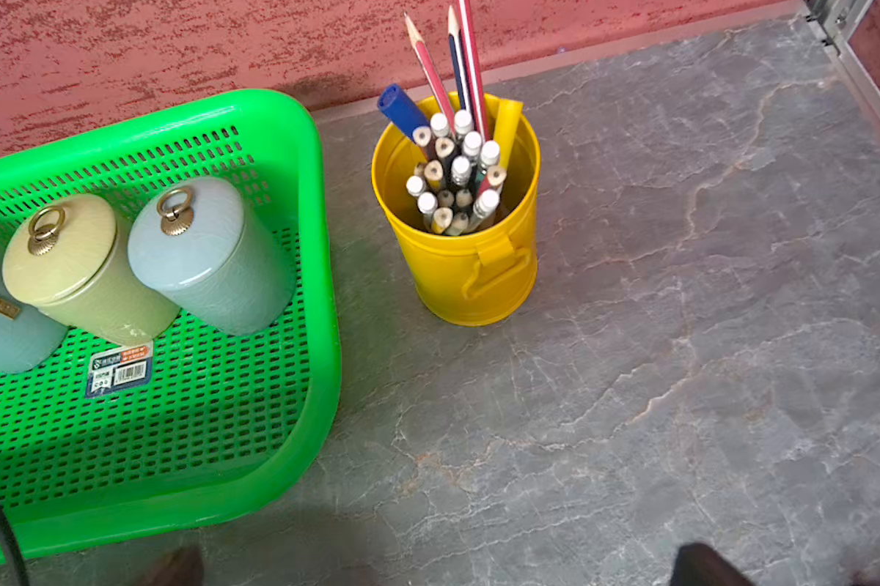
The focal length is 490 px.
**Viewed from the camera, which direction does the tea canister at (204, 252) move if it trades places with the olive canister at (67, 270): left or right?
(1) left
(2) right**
(1) left

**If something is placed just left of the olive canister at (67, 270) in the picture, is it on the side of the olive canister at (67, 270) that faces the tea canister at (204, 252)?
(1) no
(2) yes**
(1) no

